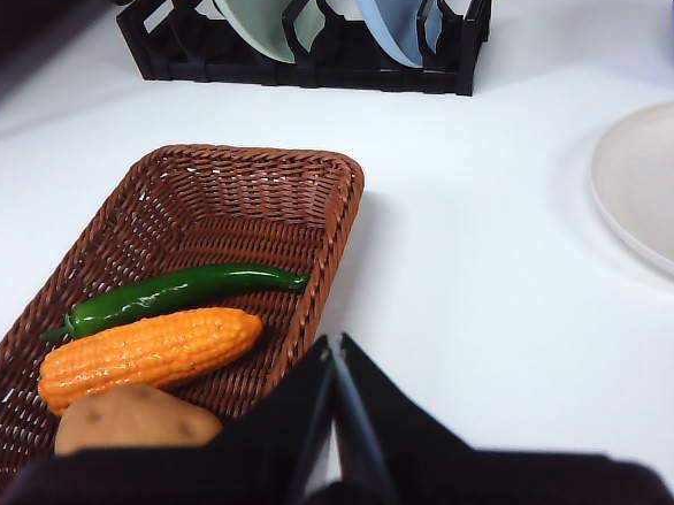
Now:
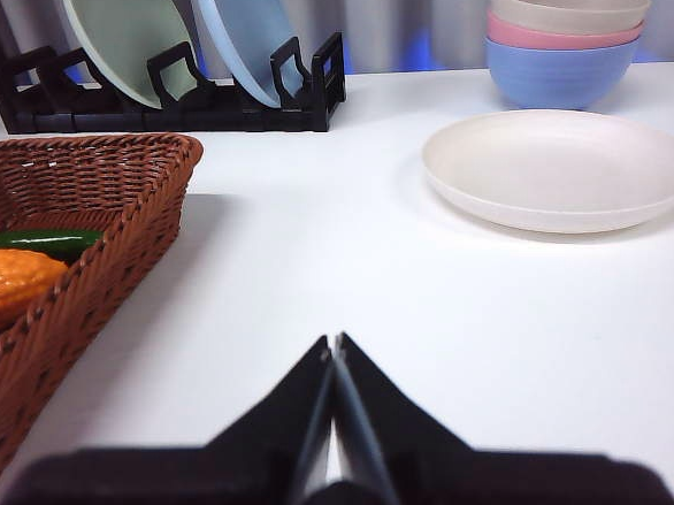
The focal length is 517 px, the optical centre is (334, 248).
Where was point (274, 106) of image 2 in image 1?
[413, 66]
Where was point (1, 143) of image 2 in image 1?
[168, 150]
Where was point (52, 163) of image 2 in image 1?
[215, 171]
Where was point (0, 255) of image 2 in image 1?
[209, 319]
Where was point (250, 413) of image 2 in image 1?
on the gripper
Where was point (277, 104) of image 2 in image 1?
[418, 64]
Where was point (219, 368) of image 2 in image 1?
hidden
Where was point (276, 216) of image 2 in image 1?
[428, 228]
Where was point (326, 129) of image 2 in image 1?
[470, 92]
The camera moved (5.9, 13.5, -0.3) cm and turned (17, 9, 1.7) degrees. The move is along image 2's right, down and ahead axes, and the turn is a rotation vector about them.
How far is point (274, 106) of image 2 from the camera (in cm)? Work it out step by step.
Match in image 1: (413, 66)
Lens distortion: small
Corrected for the turn = (413, 66) rotated by (-17, -9, -1.7) degrees = (326, 227)
Disparity in y = 227 − 106 = 121 px
Pixels from centre = 227 − 248 = -21 px
Depth = (focal length × move down − pixels from centre × move ahead) ÷ disparity = (517 × 13.5 − (-21) × (-0.3)) ÷ 121 = (6979.5 − 6.3) ÷ 121 = 6973.2 ÷ 121 = 57.6 cm
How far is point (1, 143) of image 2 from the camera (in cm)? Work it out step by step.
Match in image 1: (168, 150)
Lens distortion: small
Corrected for the turn = (168, 150) rotated by (-17, -9, -1.7) degrees = (74, 310)
Disparity in y = 310 − 143 = 167 px
Pixels from centre = 310 − 248 = 62 px
Depth = (focal length × move down − pixels from centre × move ahead) ÷ disparity = (517 × 13.5 − 62 × (-0.3)) ÷ 167 = (6979.5 − (-18.6)) ÷ 167 = 6998.1 ÷ 167 = 41.9 cm
